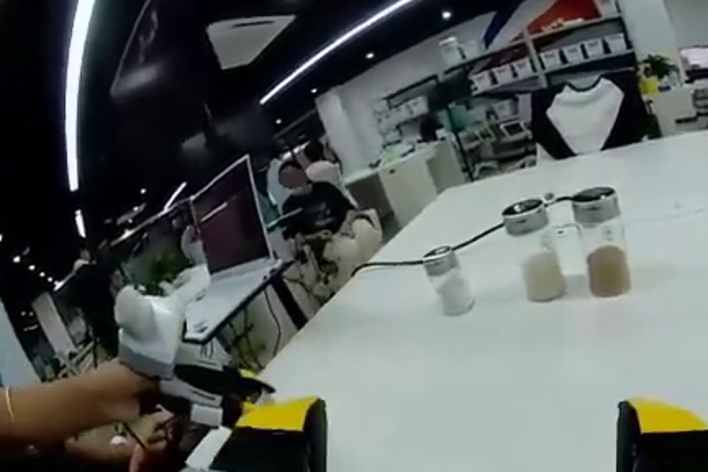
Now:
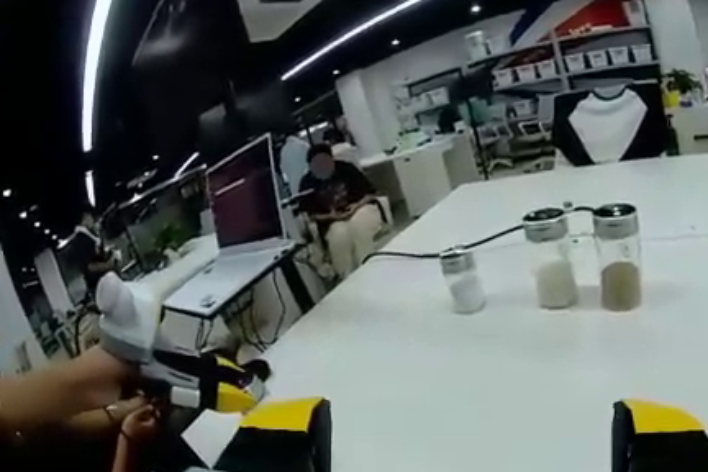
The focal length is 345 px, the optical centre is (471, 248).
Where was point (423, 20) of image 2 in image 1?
[396, 31]
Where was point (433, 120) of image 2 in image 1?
[414, 130]
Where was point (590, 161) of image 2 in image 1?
[572, 153]
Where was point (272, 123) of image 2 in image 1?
[254, 147]
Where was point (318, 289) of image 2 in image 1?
[313, 307]
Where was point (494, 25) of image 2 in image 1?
[466, 29]
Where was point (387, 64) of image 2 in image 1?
[364, 79]
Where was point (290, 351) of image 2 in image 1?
[288, 366]
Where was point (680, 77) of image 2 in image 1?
[656, 63]
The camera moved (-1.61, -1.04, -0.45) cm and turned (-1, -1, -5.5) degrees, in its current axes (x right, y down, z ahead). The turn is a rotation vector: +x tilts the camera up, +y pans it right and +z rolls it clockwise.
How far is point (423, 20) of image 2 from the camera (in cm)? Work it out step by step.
Match in image 1: (396, 31)
Lens distortion: too large to triangulate
Depth by eye ≈ 476.1 cm
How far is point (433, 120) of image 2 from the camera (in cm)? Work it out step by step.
Match in image 1: (414, 130)
Lens distortion: too large to triangulate
Depth by eye ≈ 543.5 cm
